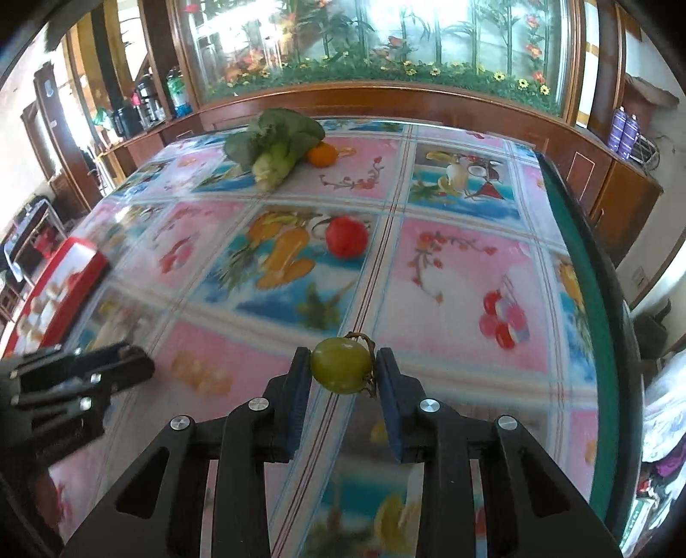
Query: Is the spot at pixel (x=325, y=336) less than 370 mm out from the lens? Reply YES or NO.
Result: YES
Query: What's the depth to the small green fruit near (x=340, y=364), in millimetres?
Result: approximately 105 mm
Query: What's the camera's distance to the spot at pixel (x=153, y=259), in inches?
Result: approximately 8.9 in
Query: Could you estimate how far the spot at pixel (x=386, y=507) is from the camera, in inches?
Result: approximately 3.8 in
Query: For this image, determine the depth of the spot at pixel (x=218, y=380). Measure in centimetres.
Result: approximately 14.6 cm
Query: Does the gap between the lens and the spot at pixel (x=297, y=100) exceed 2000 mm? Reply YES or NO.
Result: NO
